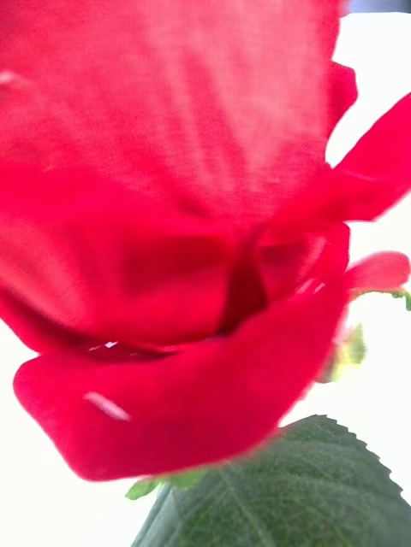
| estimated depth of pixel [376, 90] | 0.359 m. |
